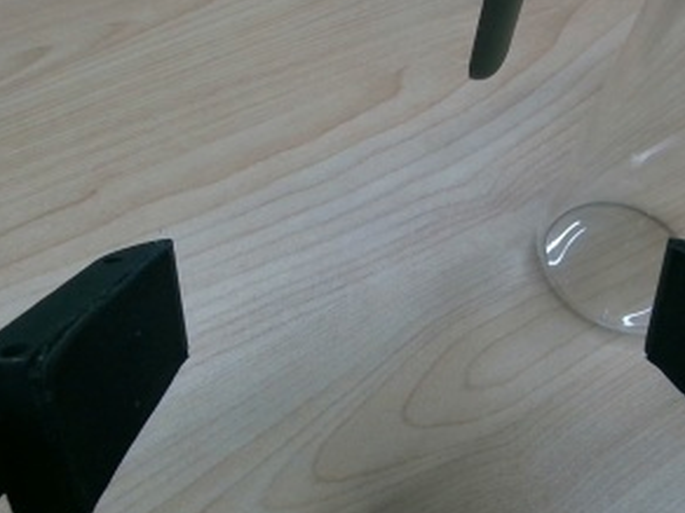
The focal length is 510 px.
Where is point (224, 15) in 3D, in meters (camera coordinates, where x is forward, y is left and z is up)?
(0.250, 0.057, 0.117)

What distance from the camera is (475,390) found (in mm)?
153

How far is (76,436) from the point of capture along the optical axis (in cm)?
6.8

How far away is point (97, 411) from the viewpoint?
2.84 inches

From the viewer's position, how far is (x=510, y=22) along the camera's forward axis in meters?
0.123

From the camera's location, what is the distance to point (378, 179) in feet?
0.637

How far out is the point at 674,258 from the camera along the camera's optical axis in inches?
3.34

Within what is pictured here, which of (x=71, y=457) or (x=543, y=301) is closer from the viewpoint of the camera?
(x=71, y=457)

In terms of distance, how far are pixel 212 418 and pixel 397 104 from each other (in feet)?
0.463

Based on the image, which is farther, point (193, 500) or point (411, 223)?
point (411, 223)

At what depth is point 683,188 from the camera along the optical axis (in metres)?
0.168

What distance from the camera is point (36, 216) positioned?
0.642 ft

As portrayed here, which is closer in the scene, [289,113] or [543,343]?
[543,343]

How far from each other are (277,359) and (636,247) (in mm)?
129

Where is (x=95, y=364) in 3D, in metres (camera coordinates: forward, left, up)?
(0.071, 0.034, -0.015)

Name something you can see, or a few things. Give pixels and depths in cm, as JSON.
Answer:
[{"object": "dark strap", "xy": [500, 24], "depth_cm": 12.3}]

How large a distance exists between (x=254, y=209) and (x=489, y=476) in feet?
0.392

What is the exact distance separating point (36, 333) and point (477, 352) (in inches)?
4.88
